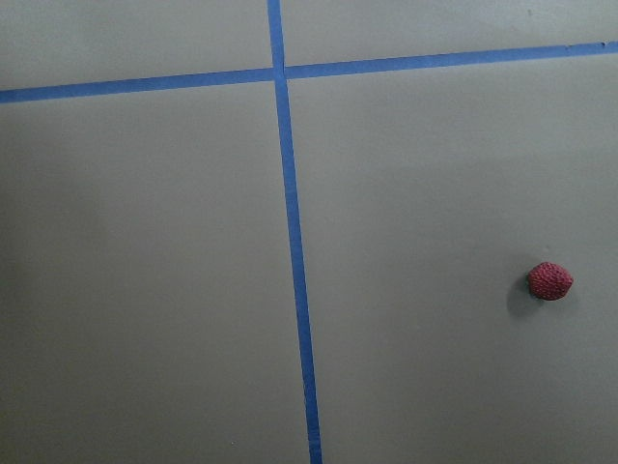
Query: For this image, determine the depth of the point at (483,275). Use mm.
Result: 367
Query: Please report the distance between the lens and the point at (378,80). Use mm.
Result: 357
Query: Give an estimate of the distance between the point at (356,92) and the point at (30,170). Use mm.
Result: 263
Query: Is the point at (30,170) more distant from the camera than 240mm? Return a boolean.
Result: True
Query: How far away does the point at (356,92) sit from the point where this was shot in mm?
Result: 356
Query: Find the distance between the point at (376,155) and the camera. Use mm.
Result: 359
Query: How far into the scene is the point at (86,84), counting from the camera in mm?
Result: 349
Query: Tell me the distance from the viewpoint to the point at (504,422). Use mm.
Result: 373
